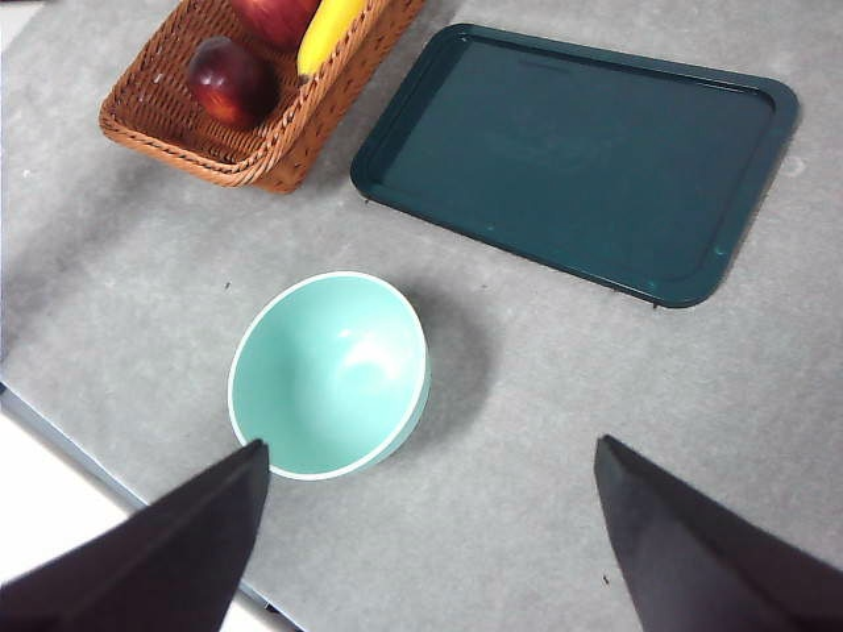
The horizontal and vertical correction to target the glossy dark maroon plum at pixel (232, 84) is 6.1 inches to the left and 2.8 inches up.
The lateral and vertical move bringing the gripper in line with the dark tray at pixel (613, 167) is 4.6 inches to the right and 0.8 inches up.
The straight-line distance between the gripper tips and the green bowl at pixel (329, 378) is 10.3 inches.
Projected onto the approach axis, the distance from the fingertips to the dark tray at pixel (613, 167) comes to 11.3 inches.
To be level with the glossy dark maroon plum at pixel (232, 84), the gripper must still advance 15.3 inches.
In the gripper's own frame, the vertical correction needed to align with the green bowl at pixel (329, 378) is 4.0 inches down.
